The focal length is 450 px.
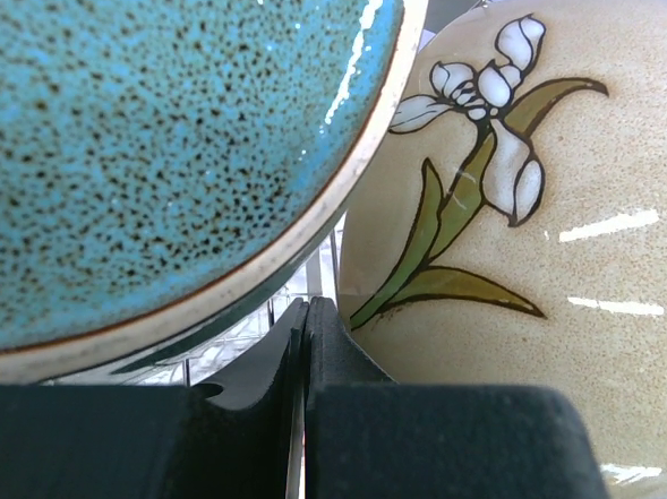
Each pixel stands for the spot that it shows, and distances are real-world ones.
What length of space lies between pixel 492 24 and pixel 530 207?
0.056 m

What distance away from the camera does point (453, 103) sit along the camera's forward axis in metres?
0.114

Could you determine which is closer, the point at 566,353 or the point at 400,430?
the point at 400,430

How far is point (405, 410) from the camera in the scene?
33 mm

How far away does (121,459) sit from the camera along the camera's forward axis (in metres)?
0.030

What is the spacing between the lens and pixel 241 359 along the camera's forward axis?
0.092m

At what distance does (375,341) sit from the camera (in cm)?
11.7

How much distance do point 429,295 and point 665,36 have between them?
0.081 metres

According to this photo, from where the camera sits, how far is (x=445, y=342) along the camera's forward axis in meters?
0.107

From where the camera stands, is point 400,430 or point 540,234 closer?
point 400,430

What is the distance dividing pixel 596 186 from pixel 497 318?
3.6 cm

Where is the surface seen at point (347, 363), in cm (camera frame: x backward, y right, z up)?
(-8.9, 0.3, -2.3)

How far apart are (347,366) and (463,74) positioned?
3.17 inches

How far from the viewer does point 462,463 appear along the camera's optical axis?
30 millimetres

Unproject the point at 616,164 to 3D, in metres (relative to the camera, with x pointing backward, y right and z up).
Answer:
(-0.097, 0.062, 0.019)

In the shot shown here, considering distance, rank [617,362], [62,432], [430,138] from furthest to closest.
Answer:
[430,138] → [617,362] → [62,432]

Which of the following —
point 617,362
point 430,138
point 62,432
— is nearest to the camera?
point 62,432

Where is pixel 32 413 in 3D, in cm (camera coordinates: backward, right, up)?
(-3.2, -2.2, -1.2)

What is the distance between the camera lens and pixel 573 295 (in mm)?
96

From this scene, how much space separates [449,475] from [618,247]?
0.278ft

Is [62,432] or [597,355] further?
[597,355]

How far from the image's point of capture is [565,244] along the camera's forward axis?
9.7 cm
